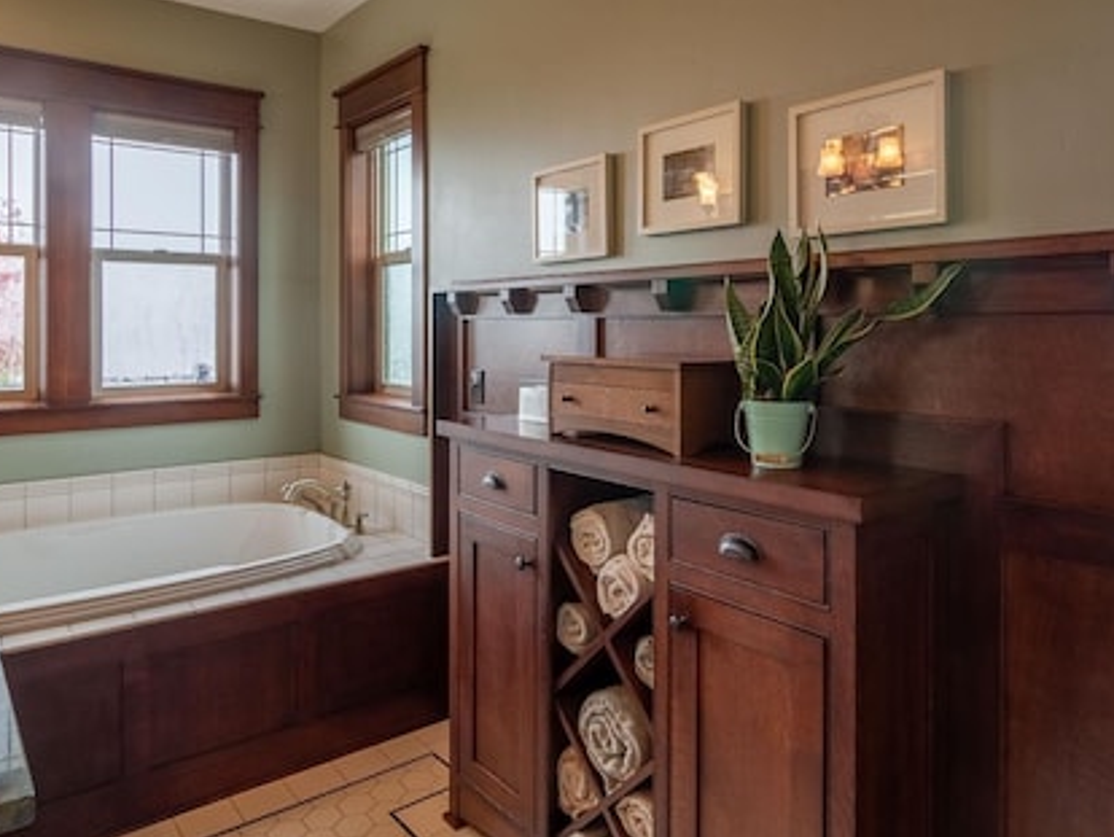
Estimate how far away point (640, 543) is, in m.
1.72
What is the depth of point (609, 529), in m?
1.83
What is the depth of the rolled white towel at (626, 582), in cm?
175.0
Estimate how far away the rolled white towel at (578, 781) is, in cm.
183.1
